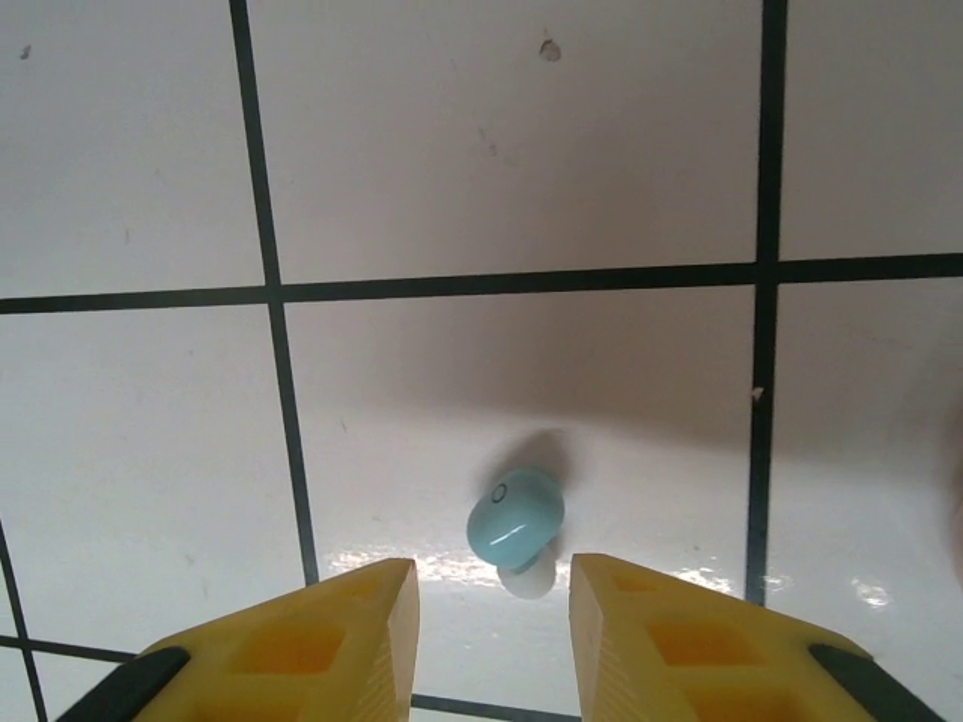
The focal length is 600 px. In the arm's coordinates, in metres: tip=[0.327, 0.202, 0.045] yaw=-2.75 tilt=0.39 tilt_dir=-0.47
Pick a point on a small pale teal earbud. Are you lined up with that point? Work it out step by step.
Small pale teal earbud: at (516, 519)
Going straight down, the gripper lands at: (522, 528)
Gap right in the image ≈ -0.001 m
Gap up in the image ≈ 0.001 m
Image right, in the arm's axes = (cos(yaw), sin(yaw)) = (cos(-2.75), sin(-2.75)) = (-0.924, -0.382)
Image up, in the arm's axes = (-sin(yaw), cos(yaw)) = (0.382, -0.924)
Move = gap right × image right + gap up × image up = -0.001 × (-0.924, -0.382) + 0.001 × (0.382, -0.924) = (0.001, -0.001) m
Target = tip + move = (0.327, 0.202) + (0.001, -0.001) = (0.328, 0.201) m
Distance to move = √(0.001² + (-0.001)²) = 0.001 m
Lined up (within 0.02 m)? 0.001 < 0.02, so yes
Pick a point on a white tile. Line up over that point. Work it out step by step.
White tile: at (432, 149)
Going straight down, the gripper lands at: (522, 528)
Gap right in the image ≈ -0.019 m
Gap up in the image ≈ 0.072 m
Image right, in the arm's axes = (cos(yaw), sin(yaw)) = (cos(-2.75), sin(-2.75)) = (-0.924, -0.382)
Image up, in the arm's axes = (-sin(yaw), cos(yaw)) = (0.382, -0.924)
Move = gap right × image right + gap up × image up = -0.019 × (-0.924, -0.382) + 0.072 × (0.382, -0.924) = (0.045, -0.059) m
Target = tip + move = (0.327, 0.202) + (0.045, -0.059) = (0.372, 0.143) m
Distance to move = √(0.045² + (-0.059)²) = 0.074 m
Lined up before the move (within 0.02 m)? 0.074 ≥ 0.02, so no
